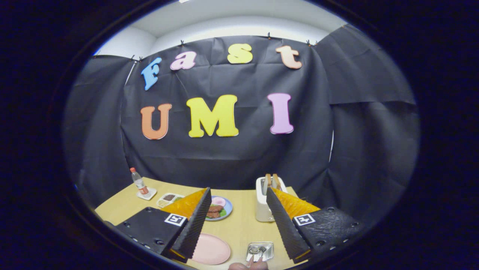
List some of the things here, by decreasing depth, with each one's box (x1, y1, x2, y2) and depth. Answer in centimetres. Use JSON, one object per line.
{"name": "yellow letter", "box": [186, 94, 239, 138], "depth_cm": 74.8}
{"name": "yellow letter", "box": [227, 44, 253, 64], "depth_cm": 72.6}
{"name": "orange letter", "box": [140, 104, 172, 140], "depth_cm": 71.1}
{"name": "orange letter", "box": [276, 46, 302, 69], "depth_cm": 71.0}
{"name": "bread slice", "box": [262, 174, 271, 195], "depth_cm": 44.8}
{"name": "white divided tray", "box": [156, 193, 184, 208], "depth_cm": 42.2}
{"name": "bread slice", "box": [272, 174, 282, 190], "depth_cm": 41.7}
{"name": "white toaster", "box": [256, 177, 287, 222], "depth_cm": 35.3}

